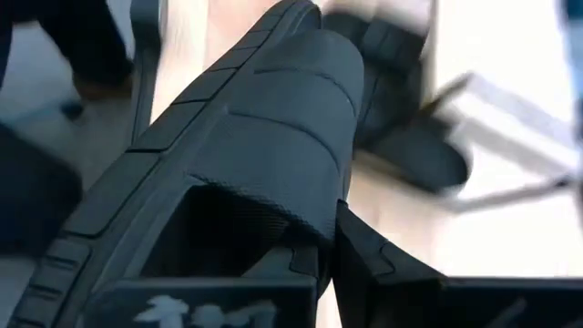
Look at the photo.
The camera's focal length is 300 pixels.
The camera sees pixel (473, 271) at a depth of 41 cm.
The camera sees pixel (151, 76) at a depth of 29 cm.
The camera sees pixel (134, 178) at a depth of 8 cm.
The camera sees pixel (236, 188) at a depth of 8 cm.
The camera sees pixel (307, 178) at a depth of 9 cm.
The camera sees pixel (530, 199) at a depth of 51 cm.
